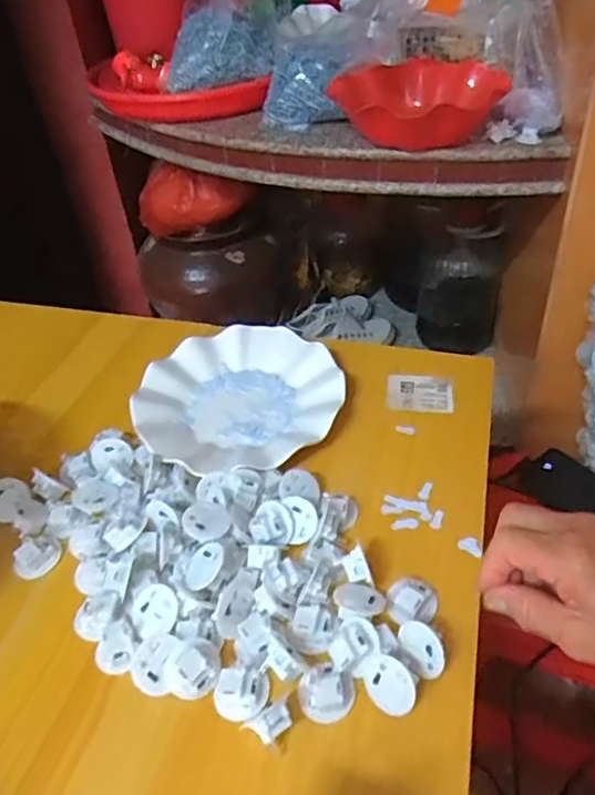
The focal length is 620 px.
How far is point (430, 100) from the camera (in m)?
0.815
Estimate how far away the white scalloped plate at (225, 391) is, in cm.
56.2
